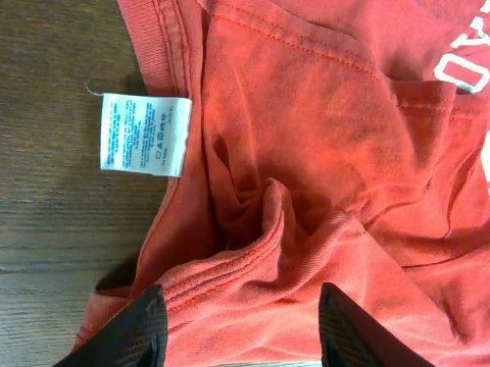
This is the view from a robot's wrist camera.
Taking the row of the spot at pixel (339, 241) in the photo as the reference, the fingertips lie below it.
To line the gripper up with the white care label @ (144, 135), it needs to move 44 mm to the left.
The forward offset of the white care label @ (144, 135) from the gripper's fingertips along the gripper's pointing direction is 70 mm.
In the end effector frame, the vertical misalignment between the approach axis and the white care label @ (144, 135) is 28 mm up.
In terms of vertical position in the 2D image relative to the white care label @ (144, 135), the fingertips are further down.
